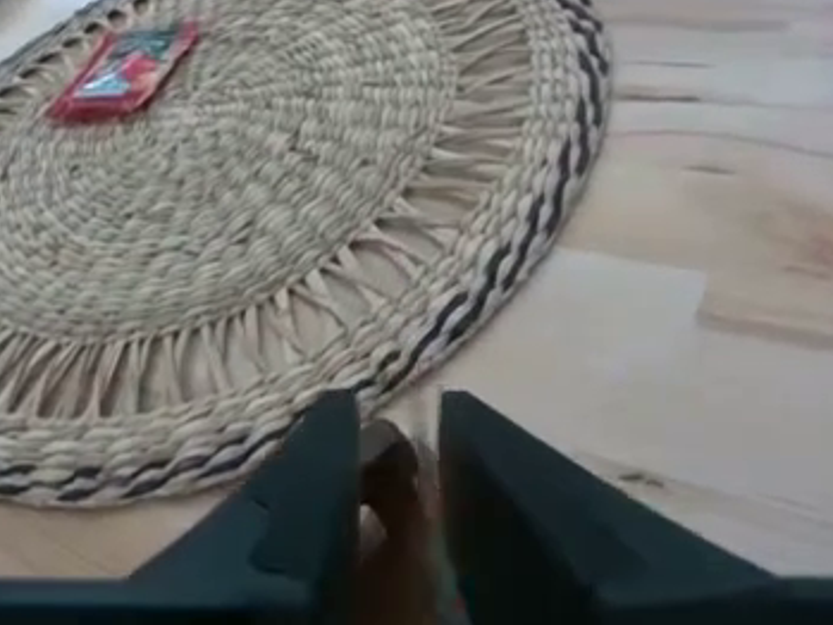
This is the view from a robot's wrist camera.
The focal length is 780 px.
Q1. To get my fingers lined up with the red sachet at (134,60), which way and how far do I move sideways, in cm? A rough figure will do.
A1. left by 11 centimetres

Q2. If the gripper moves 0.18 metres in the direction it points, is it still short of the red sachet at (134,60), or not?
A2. yes

